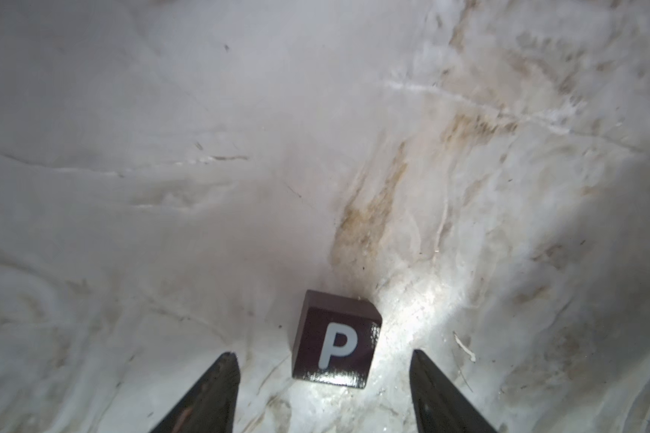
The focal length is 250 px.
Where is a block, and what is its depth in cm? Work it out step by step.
Location: (339, 323)
Endpoints: (297, 333), (375, 348)
Span in pixels = sqrt((375 - 297)^2 + (348 - 333)^2) = 79 px
Actual span: about 3.1 cm
Depth = focal length * actual span / span in pixels = 250 * 3.1 / 79 = 9.8 cm
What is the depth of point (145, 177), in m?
0.09
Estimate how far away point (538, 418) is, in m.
0.13
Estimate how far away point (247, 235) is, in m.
0.10
